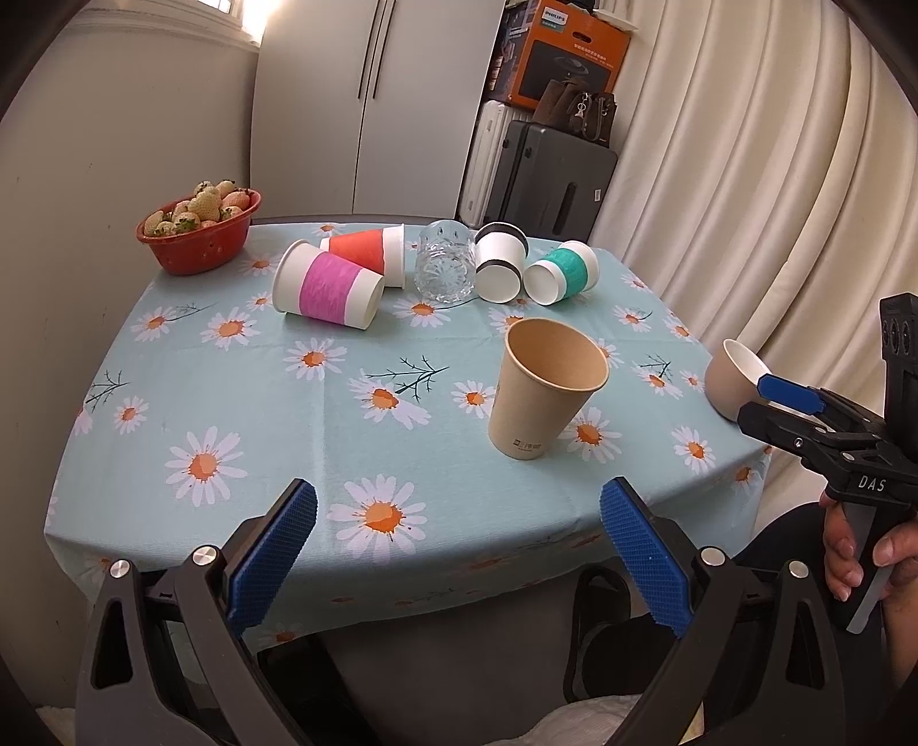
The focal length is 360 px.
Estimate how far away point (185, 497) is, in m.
0.176
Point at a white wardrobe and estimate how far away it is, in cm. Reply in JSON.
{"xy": [368, 92], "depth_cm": 108.1}
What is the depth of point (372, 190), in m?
1.437
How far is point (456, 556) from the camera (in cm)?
20.7
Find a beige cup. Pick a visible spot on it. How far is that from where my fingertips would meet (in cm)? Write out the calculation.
Where the fingertips would meet: at (460, 476), depth ≈ 13.1 cm
Beige cup: at (552, 366), depth ≈ 25.7 cm
Ahead = object depth - fingertip depth = 25.7 - 13.1 = 12.6 cm
Right of the fingertips ≈ 6.8 cm
Down from the fingertips ≈ -4.8 cm
Distance = sqrt(ahead^2 + right^2 + down^2) = sqrt(12.6^2 + 6.8^2 + (-4.8)^2) = 15.1 cm
